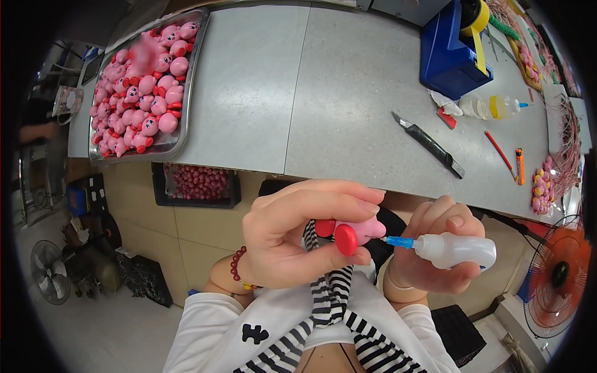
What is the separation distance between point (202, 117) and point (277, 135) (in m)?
0.108

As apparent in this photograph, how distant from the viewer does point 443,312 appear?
3.678 feet

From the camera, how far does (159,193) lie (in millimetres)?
955

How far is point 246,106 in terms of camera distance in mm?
212

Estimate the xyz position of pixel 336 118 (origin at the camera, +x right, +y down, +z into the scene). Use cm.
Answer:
(3.8, -9.3, 21.6)

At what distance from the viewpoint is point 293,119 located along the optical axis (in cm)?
21.7

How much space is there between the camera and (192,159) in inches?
8.98

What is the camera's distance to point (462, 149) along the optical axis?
0.711 feet

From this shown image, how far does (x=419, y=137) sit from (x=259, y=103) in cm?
21.0

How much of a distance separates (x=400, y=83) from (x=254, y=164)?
8.74 inches

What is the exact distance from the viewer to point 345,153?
0.226 meters

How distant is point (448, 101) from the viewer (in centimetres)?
18.4

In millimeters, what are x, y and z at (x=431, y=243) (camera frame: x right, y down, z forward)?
(76, 29, 94)

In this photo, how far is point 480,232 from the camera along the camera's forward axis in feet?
0.281

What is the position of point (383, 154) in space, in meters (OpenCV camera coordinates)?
(0.099, -0.053, 0.225)
